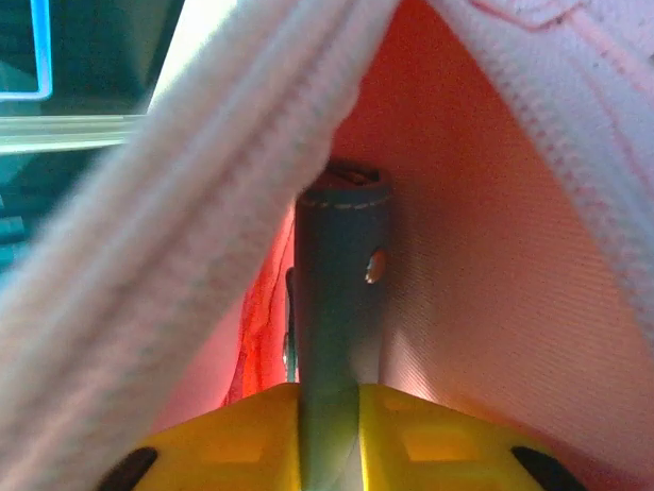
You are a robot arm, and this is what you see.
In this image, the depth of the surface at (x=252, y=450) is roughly 68 millimeters.
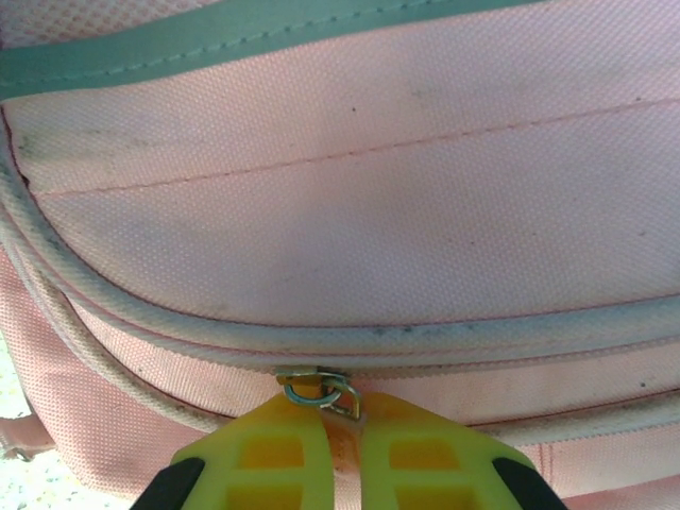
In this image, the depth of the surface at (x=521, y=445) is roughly 93 millimeters.
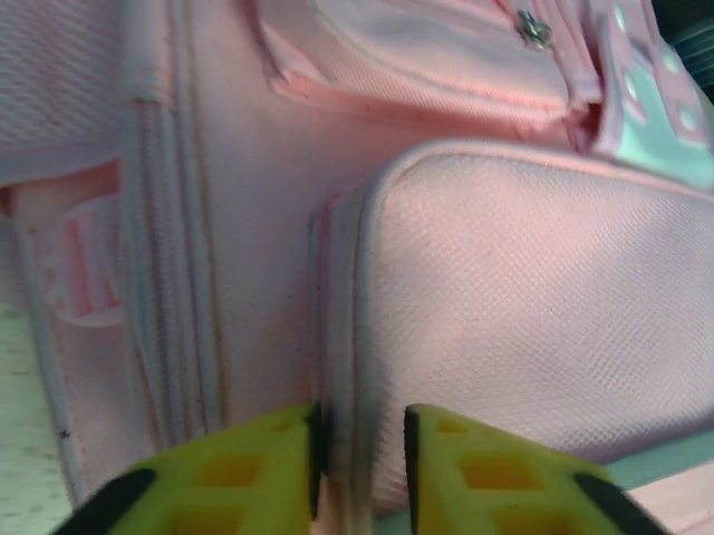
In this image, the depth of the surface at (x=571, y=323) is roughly 140 millimeters.
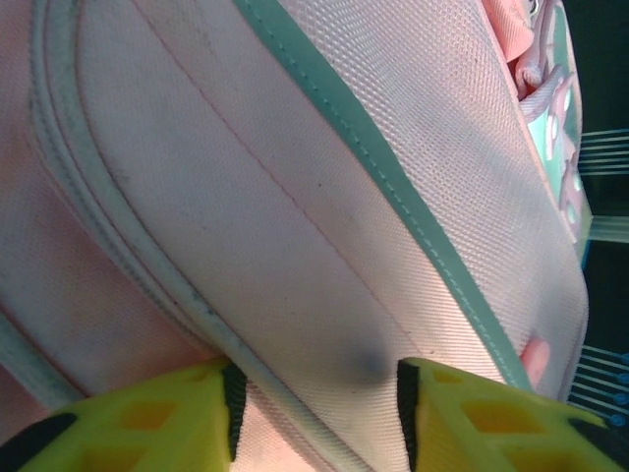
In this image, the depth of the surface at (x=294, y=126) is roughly 91 millimeters.
